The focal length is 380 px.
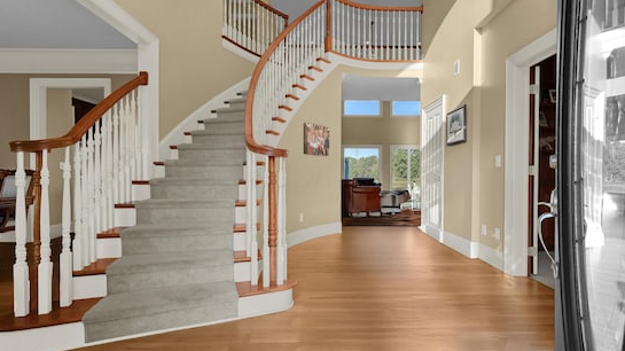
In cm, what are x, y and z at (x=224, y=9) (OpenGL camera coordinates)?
(-126, 237, -548)

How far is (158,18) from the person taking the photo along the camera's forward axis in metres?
3.99

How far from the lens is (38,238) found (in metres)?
2.24

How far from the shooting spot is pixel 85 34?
4975 millimetres

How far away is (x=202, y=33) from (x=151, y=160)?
6.56ft

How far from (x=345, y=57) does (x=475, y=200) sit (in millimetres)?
3346

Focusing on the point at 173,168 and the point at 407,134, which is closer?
the point at 173,168

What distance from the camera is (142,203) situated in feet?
10.4

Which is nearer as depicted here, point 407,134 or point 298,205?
point 298,205

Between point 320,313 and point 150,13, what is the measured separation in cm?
330

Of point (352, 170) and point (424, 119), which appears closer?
point (424, 119)

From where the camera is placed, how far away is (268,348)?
2.07m

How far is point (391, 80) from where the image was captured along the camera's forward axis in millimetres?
8733

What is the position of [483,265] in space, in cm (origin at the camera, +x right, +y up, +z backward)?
(177, -93, -386)

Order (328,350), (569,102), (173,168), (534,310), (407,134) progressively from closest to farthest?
(569,102) → (328,350) → (534,310) → (173,168) → (407,134)

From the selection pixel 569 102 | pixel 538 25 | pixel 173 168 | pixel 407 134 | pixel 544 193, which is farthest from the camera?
pixel 407 134

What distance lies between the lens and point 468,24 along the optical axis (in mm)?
4359

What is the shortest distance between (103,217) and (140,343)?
1186mm

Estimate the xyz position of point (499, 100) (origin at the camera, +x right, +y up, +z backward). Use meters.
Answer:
(1.86, 0.75, -3.71)

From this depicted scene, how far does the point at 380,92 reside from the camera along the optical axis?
10.7m

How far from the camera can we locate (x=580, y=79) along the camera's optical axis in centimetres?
85

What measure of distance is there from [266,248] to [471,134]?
2810 mm

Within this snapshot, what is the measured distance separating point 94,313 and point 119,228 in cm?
98
